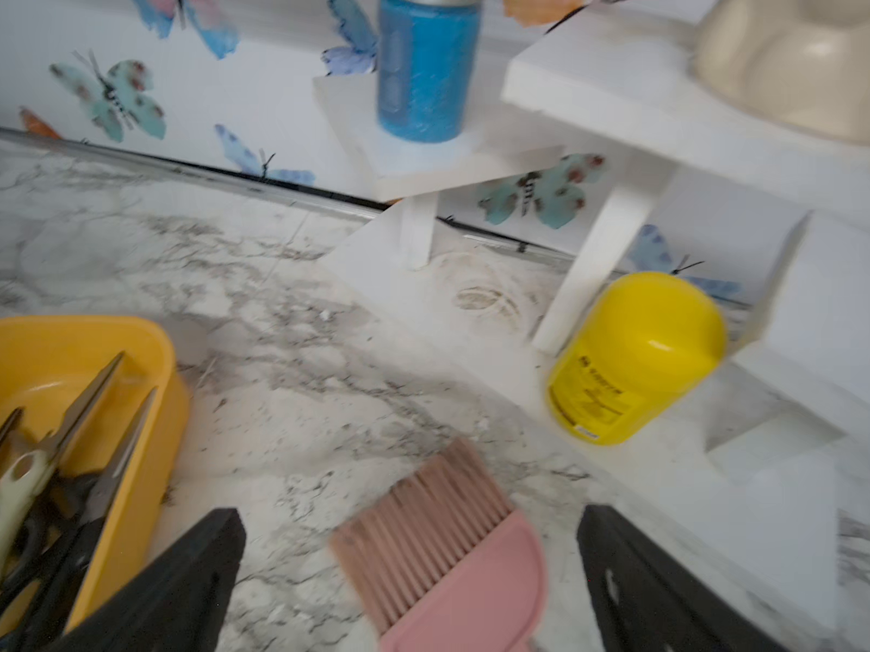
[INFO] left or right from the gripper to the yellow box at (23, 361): left
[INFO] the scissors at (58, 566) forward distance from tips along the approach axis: 6.8 cm
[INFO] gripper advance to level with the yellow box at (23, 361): 17.3 cm
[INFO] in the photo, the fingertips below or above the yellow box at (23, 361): below
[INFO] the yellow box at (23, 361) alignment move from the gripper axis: 28.9 cm left; 6.0 cm down
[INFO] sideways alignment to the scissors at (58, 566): 19.9 cm left
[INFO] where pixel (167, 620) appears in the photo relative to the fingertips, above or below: below
